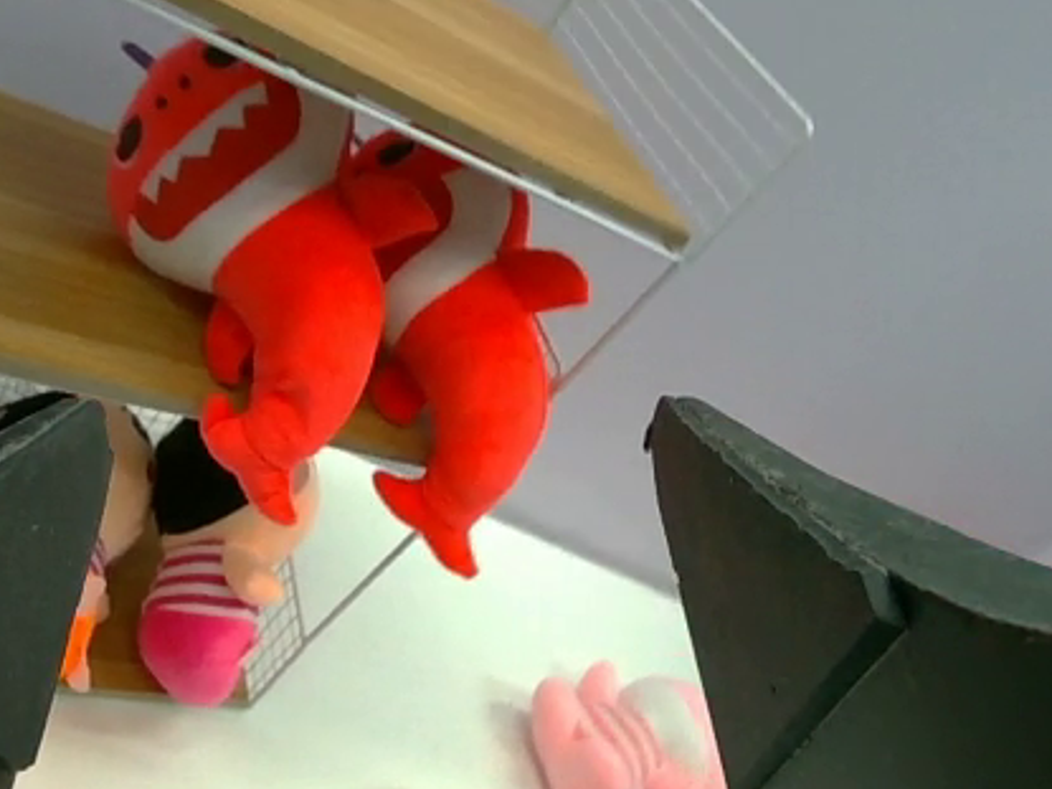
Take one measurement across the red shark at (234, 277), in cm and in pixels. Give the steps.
Physical span: about 13.0 cm
Opposite edges: (115, 219), (375, 346)
Span in the image = sqrt((375 - 115)^2 + (346 - 219)^2) = 289 px
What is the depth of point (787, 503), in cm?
9.8
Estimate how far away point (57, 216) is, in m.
0.45
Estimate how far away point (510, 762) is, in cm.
71.6
